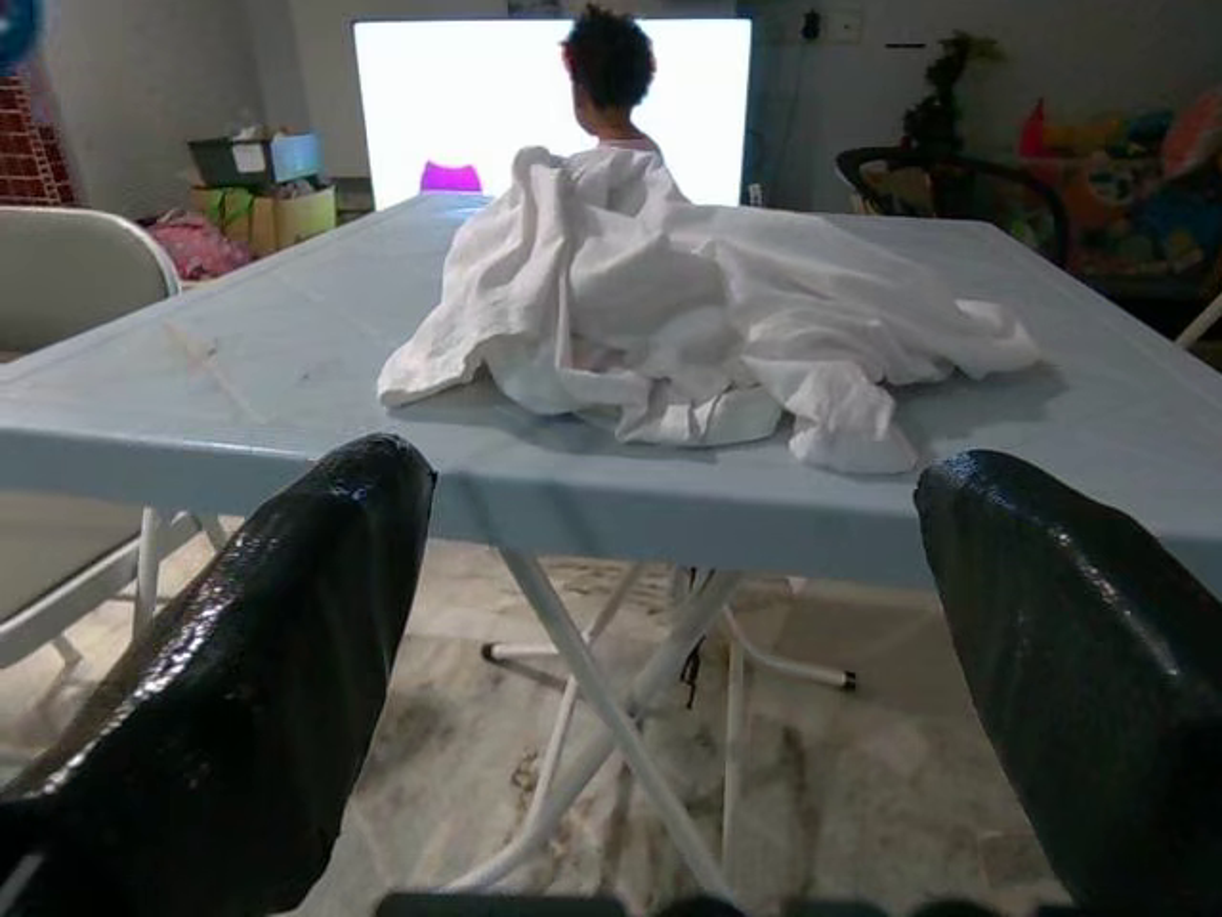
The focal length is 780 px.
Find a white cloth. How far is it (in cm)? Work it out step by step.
Pixel: (669, 319)
Endpoints: (445, 269), (1035, 356)
Apparent span = √((1035 - 445)² + (356 - 269)²) = 596 px
True span ≈ 34.5 cm
Depth = focal length × true span / apparent span = 780 × 34.5 / 596 = 45.2 cm
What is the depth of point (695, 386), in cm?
39.7
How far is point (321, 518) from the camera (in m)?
0.075
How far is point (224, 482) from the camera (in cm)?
40.0
